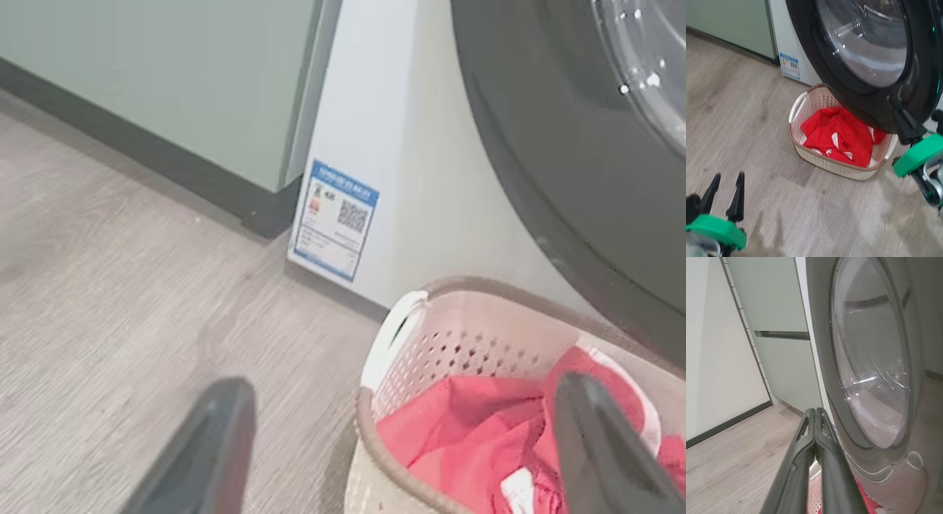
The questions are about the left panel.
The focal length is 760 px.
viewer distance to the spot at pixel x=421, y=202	67.8 cm.
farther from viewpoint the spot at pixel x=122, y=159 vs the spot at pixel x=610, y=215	The spot at pixel x=122, y=159.
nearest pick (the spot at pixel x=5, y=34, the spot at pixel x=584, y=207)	The spot at pixel x=584, y=207.
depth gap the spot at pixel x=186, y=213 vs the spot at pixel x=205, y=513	78.9 cm.
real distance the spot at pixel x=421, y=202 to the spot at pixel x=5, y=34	47.2 cm.
